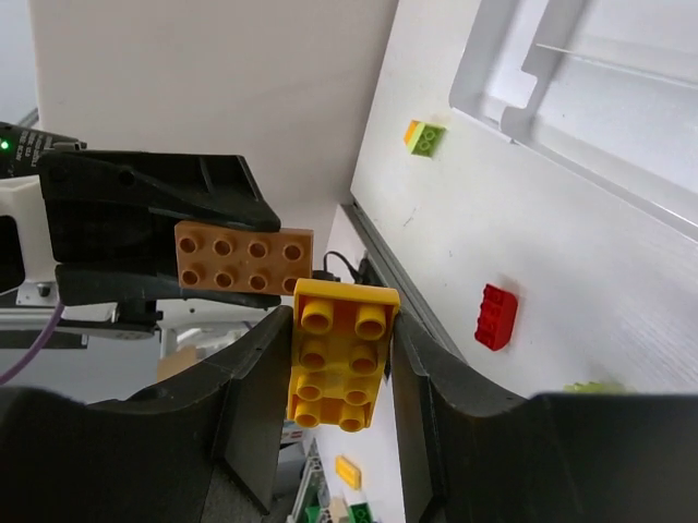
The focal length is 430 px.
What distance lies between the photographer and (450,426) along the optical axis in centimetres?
4.5

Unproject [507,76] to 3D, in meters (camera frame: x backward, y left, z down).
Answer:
(-0.460, -0.161, -0.197)

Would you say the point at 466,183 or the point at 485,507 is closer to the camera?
the point at 485,507

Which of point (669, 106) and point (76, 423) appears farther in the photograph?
point (669, 106)

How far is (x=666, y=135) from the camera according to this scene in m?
0.298

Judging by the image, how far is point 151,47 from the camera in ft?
2.228

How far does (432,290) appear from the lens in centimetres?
58.1

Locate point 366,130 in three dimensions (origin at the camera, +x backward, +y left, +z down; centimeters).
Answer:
(-83.0, -1.6, -24.9)

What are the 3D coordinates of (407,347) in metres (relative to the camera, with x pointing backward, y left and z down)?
(-0.102, -0.012, 0.021)

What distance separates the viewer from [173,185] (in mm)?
224

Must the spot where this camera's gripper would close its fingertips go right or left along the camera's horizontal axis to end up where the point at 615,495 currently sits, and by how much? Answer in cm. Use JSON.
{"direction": "right", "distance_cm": 2.4}

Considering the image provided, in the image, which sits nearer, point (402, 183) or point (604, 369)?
point (604, 369)

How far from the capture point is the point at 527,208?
0.424 metres

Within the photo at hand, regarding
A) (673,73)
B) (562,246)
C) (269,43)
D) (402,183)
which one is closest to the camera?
(673,73)

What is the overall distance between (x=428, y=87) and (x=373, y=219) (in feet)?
0.811

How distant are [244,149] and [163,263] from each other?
24.63 inches

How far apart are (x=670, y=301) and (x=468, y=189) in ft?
0.868

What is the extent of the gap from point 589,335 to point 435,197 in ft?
0.946

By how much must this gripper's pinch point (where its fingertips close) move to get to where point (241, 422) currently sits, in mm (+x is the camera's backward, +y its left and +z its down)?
(69, 16, 12)

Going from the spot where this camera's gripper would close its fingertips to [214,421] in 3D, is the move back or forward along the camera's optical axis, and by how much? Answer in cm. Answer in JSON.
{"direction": "back", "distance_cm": 8.3}

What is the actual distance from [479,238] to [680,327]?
23.1 cm

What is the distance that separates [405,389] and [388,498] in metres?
0.664

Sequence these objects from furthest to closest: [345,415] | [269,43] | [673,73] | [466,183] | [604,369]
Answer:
[269,43] > [466,183] > [604,369] > [673,73] > [345,415]

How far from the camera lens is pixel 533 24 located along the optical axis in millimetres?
427

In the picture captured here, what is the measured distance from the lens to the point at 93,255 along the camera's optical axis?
0.236 m

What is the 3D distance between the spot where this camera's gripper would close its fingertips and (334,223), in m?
0.800

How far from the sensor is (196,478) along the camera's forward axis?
0.062 metres
